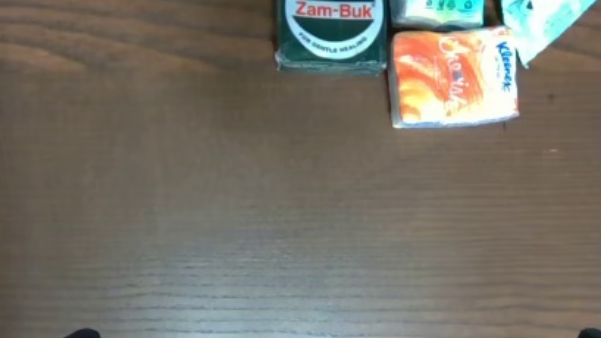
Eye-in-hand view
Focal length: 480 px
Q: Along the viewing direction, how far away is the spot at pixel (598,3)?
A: About 0.307m.
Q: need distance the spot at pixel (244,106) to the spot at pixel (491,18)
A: About 0.163m.
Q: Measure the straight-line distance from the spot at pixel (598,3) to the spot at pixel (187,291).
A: About 0.325m.
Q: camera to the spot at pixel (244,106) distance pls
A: About 0.294m.
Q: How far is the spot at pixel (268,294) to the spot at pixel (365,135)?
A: About 0.115m.
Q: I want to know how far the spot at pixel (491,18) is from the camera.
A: About 0.294m.
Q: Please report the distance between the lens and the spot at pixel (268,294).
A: About 0.293m.
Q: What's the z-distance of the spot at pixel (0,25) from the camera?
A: About 0.287m.
